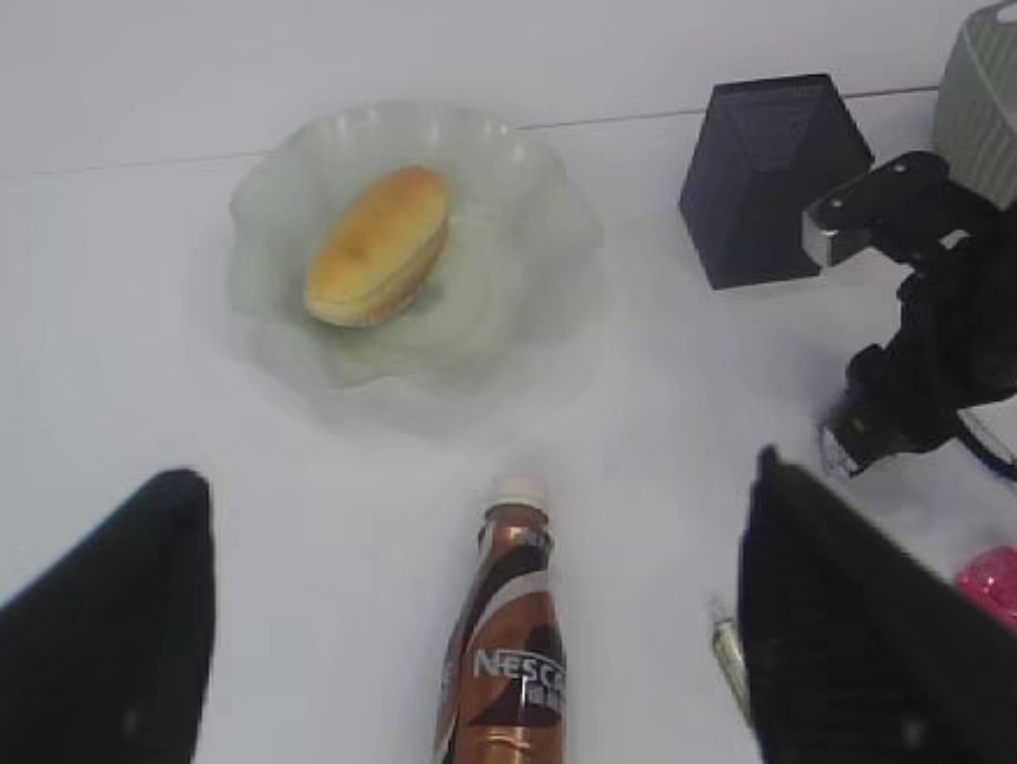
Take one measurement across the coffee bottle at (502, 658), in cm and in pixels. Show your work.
Real span: about 5.3 cm
Opposite edges: (447, 656), (563, 661)
Span in the image = sqrt((563 - 447)^2 + (661 - 656)^2) = 116 px
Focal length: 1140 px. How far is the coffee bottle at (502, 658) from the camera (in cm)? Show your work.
Depth = focal length * real span / span in the image = 1140 * 5.3 / 116 = 52.1 cm
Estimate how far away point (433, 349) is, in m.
0.673
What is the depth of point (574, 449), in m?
0.639
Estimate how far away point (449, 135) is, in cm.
72.5
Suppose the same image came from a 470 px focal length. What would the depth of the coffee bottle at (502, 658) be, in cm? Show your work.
Depth = focal length * real span / span in the image = 470 * 5.3 / 116 = 21.5 cm
